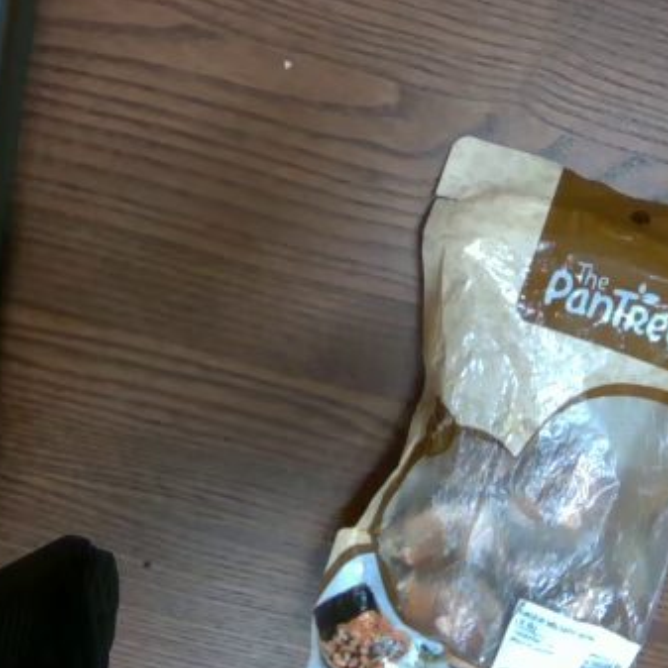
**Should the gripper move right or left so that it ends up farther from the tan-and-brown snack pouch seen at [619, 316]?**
Left.

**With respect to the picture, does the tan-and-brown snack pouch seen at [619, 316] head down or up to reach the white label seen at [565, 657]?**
Down.

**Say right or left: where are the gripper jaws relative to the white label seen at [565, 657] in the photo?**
Left.

